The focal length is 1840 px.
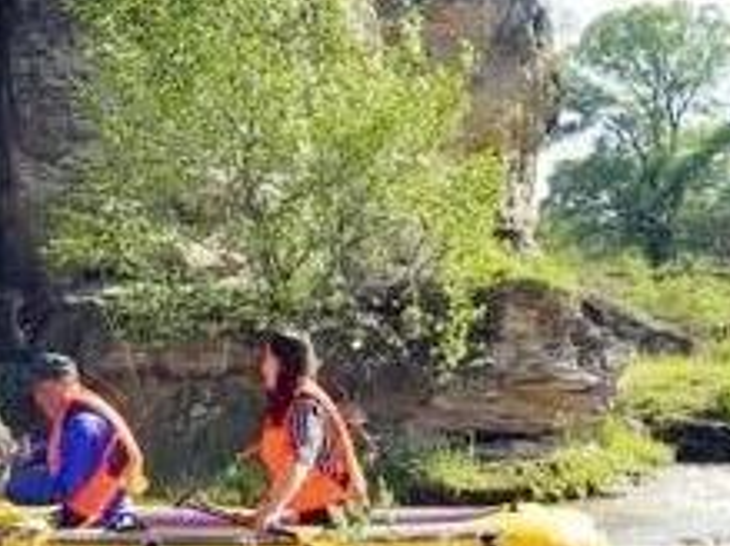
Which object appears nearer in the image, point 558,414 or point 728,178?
point 558,414

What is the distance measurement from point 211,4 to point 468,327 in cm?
369

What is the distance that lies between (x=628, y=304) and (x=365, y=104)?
13.0m

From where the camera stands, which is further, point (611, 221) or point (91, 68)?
point (611, 221)

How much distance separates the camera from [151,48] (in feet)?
52.1

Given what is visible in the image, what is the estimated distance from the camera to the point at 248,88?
1580cm

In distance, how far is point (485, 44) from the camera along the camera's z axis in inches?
1015

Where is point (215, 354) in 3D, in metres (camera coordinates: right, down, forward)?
(-1.34, 0.73, 16.41)

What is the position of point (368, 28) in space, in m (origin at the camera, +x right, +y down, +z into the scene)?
(0.02, -2.63, 20.02)

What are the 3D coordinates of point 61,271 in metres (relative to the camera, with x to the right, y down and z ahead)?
(-2.85, -0.02, 17.15)

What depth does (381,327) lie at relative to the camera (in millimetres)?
16607

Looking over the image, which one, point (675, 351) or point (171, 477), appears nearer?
point (171, 477)

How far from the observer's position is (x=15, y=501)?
1188cm

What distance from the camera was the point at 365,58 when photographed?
1649cm

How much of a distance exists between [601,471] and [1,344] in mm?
5760

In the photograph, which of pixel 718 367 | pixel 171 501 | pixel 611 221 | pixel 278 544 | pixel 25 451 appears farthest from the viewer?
pixel 611 221

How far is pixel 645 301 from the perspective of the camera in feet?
100

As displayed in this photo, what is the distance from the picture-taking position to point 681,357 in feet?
87.0

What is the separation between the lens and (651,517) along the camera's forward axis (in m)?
15.3

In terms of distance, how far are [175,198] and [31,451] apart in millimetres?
4198

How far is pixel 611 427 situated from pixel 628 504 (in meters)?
2.62

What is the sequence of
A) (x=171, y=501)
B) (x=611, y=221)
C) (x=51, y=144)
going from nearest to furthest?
(x=171, y=501)
(x=51, y=144)
(x=611, y=221)

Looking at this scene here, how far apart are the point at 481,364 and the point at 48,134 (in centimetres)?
479
